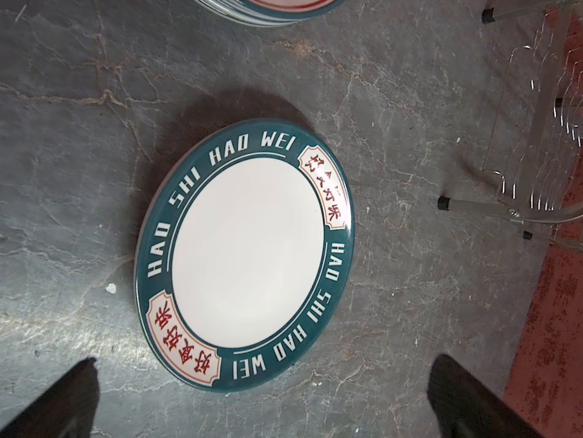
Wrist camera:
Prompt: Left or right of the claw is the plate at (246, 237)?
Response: left

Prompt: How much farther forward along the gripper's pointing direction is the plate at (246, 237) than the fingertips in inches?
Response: 5.8

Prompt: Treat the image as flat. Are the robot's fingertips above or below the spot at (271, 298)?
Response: below

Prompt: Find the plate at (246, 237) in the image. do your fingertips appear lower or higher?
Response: lower

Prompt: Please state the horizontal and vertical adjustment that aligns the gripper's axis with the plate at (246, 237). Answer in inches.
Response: 0.5 left, then 2.4 down

